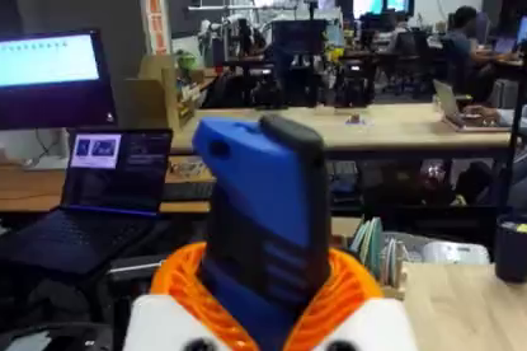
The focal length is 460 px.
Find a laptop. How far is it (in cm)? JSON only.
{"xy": [98, 224], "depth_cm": 104.7}
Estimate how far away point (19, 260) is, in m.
0.909
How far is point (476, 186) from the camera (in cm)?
293.7
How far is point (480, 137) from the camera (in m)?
2.229
